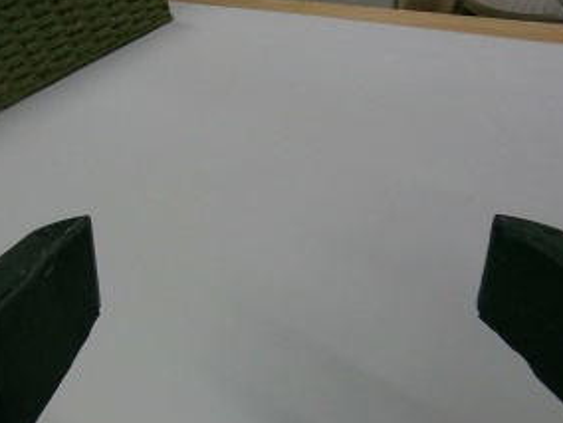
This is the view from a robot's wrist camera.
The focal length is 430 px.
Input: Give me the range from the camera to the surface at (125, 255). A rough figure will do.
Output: 24 centimeters
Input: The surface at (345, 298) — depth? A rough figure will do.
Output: 21 centimeters
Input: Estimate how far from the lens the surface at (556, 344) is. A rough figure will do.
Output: 8 centimeters
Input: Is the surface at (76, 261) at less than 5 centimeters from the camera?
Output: nope
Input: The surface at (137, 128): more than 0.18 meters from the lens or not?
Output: yep
